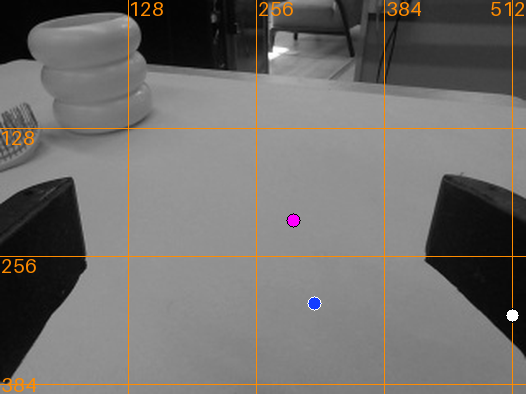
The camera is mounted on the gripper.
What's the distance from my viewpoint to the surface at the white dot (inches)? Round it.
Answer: 3 inches
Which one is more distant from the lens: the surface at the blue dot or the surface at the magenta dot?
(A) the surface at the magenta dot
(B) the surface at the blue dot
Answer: A
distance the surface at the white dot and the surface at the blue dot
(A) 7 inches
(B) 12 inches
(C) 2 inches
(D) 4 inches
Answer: D
